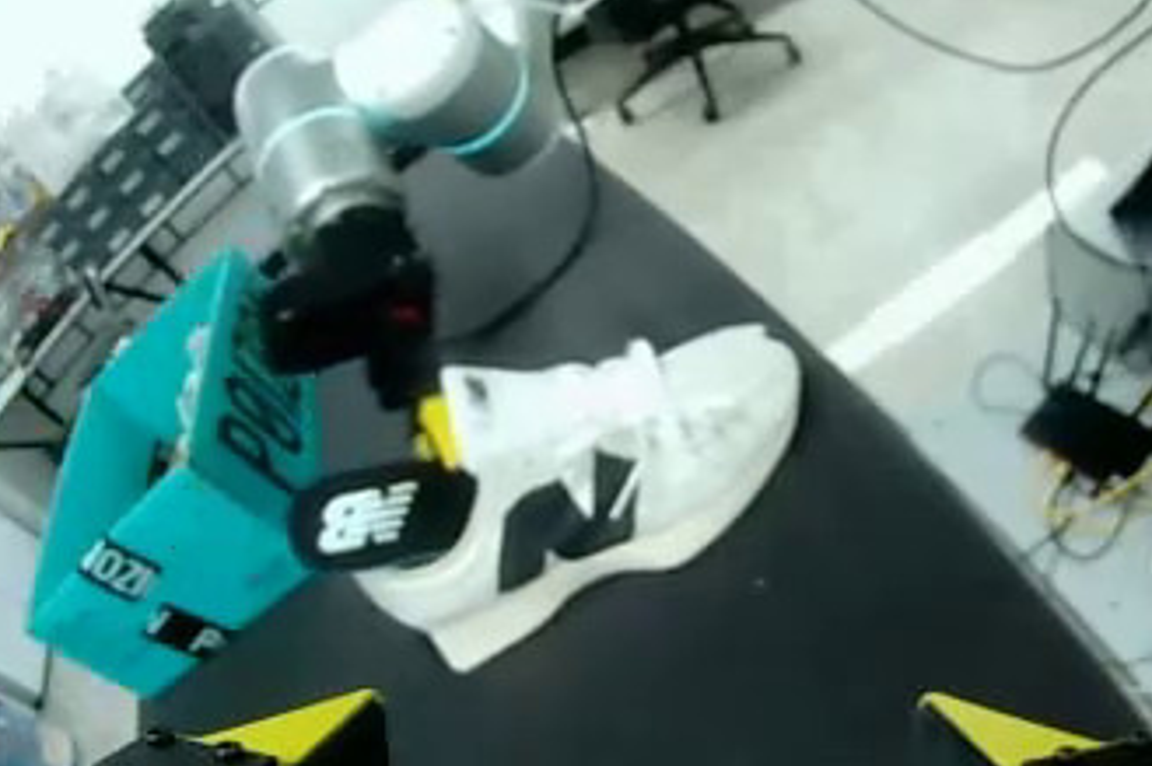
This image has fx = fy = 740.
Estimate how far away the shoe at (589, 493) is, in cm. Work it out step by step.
True span ≈ 12.9 cm
Edges: (528, 372), (629, 572)
Apparent span = sqrt((629 - 528)^2 + (572 - 372)^2) = 224 px
Depth = focal length * true span / apparent span = 740 * 12.9 / 224 = 42.6 cm
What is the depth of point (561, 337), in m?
0.602
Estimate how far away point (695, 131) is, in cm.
224.4
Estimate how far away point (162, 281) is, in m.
2.896
